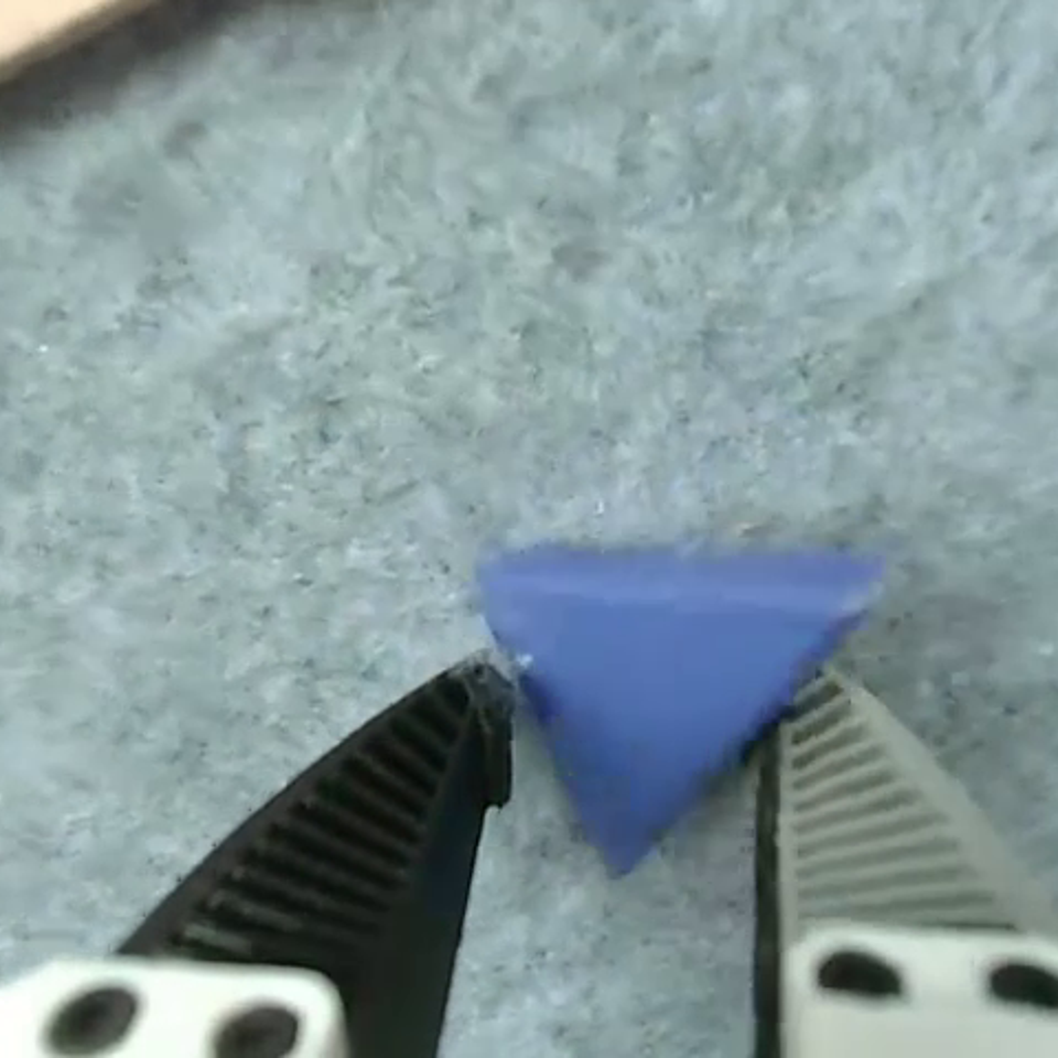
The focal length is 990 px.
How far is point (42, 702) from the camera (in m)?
0.122
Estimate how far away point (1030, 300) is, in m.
0.103
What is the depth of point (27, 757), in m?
0.126
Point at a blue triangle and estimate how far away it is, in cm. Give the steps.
Position in the image: (662, 664)
Endpoints: (572, 547), (762, 731)
Size in pixels = √((762 − 572)² + (731 − 547)²) = 264 px
Physical size ≈ 2.9 cm
Distance = focal length × physical size ÷ size in pixels = 990 × 2.9 ÷ 264 = 10.9 cm
